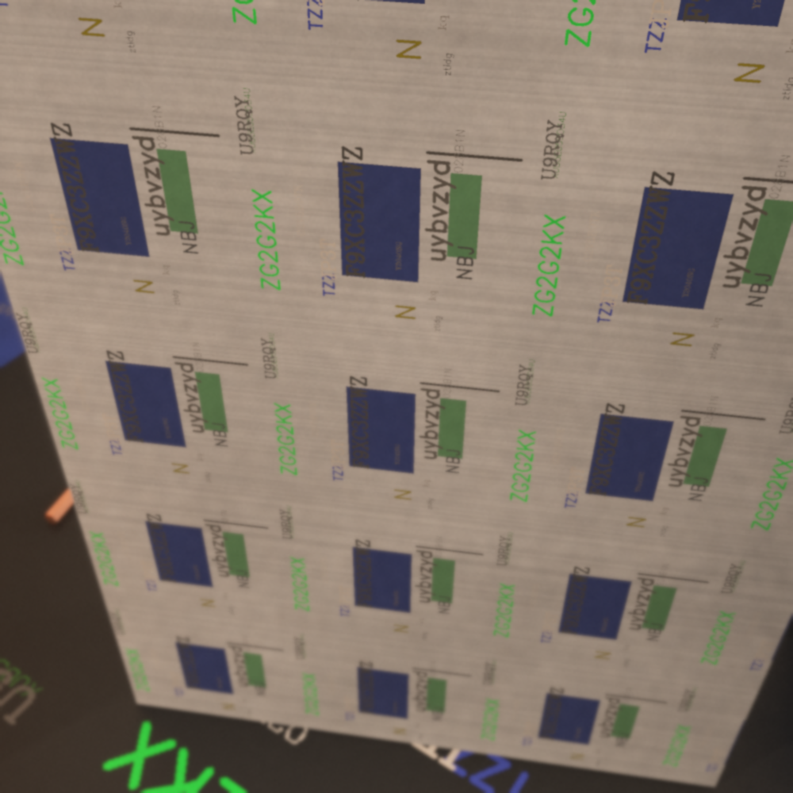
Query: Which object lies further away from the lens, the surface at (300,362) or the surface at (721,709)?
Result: the surface at (721,709)
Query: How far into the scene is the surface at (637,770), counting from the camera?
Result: 34.6 centimetres
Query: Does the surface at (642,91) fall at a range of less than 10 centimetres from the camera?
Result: no
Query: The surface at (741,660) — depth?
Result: 29.6 centimetres
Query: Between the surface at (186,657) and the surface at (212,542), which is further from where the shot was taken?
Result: the surface at (186,657)
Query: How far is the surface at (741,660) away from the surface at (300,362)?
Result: 15.9 centimetres
